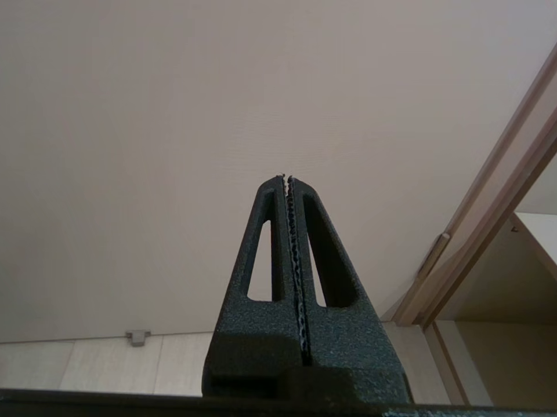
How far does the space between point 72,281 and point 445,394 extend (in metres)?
0.827

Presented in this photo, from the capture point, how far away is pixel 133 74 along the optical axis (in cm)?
43.9

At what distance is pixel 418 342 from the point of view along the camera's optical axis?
0.918 meters

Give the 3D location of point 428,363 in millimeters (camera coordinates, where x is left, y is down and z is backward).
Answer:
(-347, 362, -888)

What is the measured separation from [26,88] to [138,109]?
13.5 centimetres

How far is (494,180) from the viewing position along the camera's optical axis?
61.6 centimetres

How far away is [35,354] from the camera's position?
30.44 inches

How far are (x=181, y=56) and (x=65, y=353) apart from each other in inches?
27.83

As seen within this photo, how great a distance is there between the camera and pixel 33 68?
0.417 m

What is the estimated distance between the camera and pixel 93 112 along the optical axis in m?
0.464

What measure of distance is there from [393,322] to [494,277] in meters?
0.271

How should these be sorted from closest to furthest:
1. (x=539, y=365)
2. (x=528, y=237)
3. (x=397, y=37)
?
1. (x=397, y=37)
2. (x=528, y=237)
3. (x=539, y=365)

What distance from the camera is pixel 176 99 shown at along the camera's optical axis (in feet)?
1.540

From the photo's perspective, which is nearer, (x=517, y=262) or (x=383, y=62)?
(x=383, y=62)

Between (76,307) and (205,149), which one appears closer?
(205,149)

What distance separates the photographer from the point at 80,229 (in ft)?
1.952

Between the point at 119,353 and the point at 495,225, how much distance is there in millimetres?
795

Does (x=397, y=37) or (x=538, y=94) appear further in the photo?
(x=538, y=94)

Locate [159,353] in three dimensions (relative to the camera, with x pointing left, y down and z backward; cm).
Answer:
(26.7, 32.3, -80.9)

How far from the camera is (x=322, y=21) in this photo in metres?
0.431

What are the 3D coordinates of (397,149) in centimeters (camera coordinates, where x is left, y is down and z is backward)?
(-17.5, -8.9, -56.8)

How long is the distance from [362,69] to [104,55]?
1.033 feet

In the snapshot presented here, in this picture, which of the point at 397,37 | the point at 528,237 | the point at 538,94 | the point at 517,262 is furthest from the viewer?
the point at 517,262
